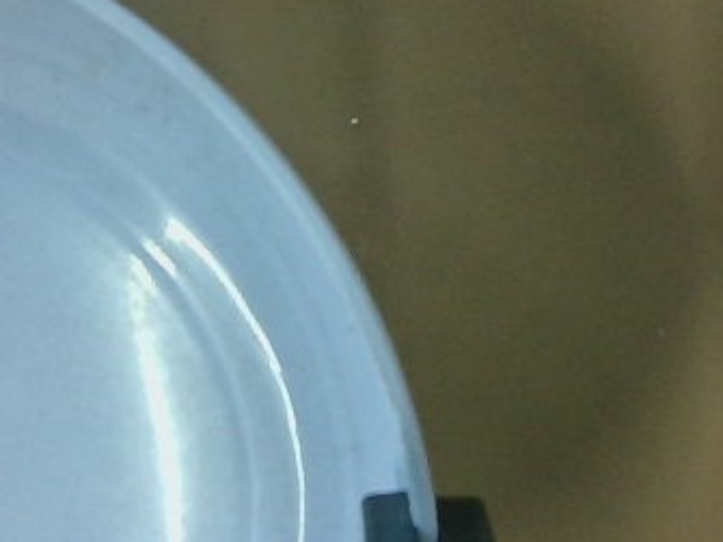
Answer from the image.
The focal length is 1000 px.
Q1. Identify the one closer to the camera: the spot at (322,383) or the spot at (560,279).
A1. The spot at (322,383)

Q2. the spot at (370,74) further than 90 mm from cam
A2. Yes

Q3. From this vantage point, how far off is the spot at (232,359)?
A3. Around 180 mm

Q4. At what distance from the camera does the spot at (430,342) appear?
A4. Around 221 mm

